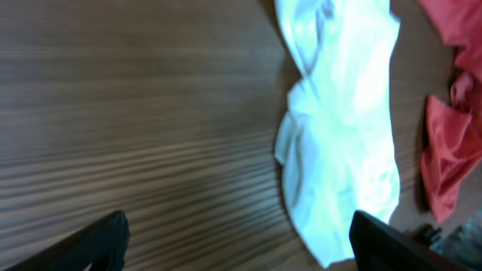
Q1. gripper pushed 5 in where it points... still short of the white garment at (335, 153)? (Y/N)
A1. Y

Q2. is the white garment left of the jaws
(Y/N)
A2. N

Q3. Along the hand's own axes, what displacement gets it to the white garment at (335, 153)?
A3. 3.9 in right; 2.2 in down; 5.9 in forward

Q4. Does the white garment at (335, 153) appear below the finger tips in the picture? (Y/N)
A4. N

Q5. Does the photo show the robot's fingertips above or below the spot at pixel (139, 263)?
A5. above

